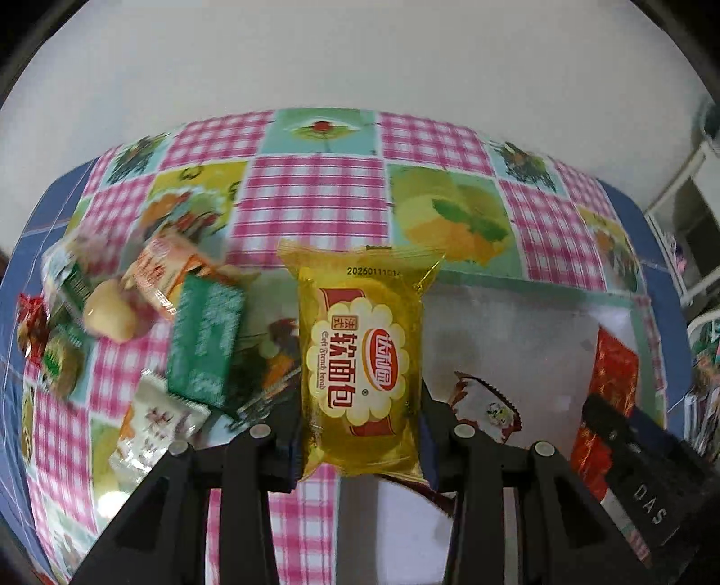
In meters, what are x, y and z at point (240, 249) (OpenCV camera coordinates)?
(-0.090, -0.045, 0.195)

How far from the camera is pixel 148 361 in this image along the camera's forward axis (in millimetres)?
160

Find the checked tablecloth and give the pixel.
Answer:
(311, 198)

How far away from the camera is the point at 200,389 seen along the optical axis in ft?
0.438

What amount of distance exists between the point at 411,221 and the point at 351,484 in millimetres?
193

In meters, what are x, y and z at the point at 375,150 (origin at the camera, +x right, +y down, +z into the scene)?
(0.017, -0.156, 0.239)

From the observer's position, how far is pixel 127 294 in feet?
0.516

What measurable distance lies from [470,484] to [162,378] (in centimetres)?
19.4

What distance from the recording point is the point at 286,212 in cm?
20.7

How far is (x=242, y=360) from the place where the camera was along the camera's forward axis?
16.8 centimetres

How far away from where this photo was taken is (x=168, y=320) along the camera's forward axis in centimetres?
15.8

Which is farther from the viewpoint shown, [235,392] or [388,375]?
[235,392]

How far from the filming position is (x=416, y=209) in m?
0.216

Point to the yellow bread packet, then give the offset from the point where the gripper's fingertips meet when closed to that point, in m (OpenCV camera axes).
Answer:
(362, 368), offset (0.001, -0.015, -0.041)

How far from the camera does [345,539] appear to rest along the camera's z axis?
125mm

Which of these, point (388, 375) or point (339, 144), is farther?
point (339, 144)

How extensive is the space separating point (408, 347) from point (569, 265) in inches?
9.08

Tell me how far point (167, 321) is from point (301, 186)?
0.512 ft

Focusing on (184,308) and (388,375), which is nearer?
(388,375)
